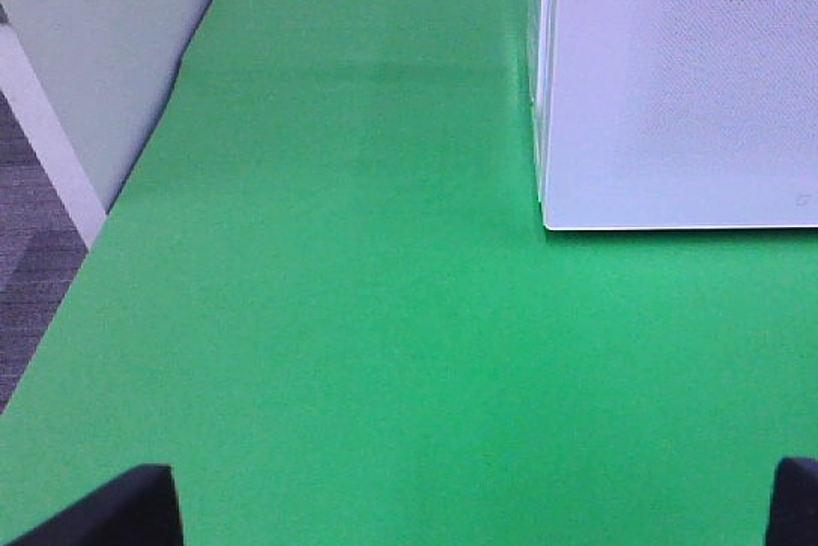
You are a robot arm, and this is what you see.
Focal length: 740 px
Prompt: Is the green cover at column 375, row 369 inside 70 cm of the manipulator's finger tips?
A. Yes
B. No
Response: A

